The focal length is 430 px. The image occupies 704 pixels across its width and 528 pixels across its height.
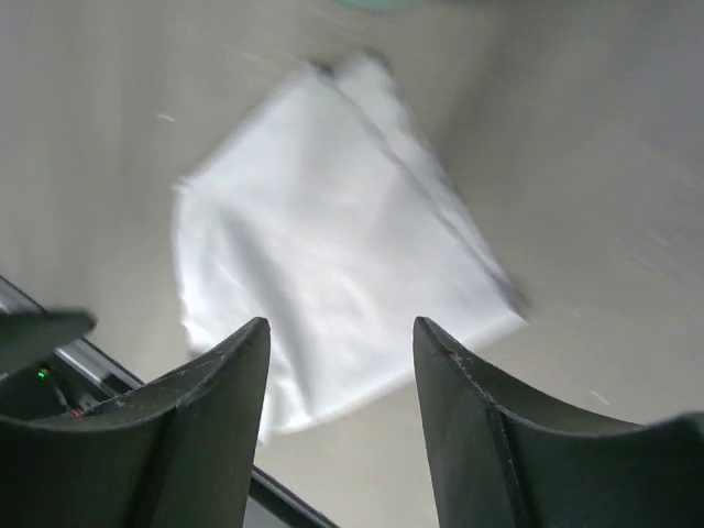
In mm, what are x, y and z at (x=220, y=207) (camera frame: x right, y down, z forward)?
(-75, -34, 245)

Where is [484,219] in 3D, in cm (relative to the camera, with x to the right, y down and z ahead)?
(5.7, -2.1, 18.5)

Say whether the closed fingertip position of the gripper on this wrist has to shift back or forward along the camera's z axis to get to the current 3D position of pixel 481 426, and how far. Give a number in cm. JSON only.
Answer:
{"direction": "back", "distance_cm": 7.4}

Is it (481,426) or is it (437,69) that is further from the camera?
(437,69)

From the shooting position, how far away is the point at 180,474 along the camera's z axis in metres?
0.07

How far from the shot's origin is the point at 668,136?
0.15 metres

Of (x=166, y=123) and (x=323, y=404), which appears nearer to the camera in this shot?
(x=166, y=123)

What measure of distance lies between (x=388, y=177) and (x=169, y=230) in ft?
0.50

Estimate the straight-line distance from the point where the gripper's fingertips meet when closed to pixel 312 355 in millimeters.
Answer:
117

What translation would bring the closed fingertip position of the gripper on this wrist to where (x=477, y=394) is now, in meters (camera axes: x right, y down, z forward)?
(0.028, 0.004, -0.066)

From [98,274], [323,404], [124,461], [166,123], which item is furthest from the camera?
[98,274]

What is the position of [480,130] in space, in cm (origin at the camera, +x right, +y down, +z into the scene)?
(5.1, -5.5, 17.2)

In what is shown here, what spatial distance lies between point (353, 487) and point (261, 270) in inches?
6.44

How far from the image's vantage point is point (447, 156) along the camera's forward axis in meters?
0.18

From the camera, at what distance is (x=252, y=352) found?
118 millimetres

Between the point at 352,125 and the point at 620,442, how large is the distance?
17.4cm

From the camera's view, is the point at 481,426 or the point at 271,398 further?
the point at 271,398

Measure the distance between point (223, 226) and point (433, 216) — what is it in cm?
12.4

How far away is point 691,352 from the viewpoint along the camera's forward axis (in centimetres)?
17.0

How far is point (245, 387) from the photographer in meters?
0.11

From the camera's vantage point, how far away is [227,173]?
23.4 centimetres

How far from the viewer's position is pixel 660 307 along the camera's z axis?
0.553ft

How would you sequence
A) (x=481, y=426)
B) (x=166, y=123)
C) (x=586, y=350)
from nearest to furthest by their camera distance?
(x=481, y=426) → (x=586, y=350) → (x=166, y=123)

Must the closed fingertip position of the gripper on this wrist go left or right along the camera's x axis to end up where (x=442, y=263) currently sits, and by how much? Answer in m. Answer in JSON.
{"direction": "right", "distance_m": 0.046}

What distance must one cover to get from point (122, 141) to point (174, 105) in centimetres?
5.2

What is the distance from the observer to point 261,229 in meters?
0.24

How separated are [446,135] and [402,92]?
0.03 m
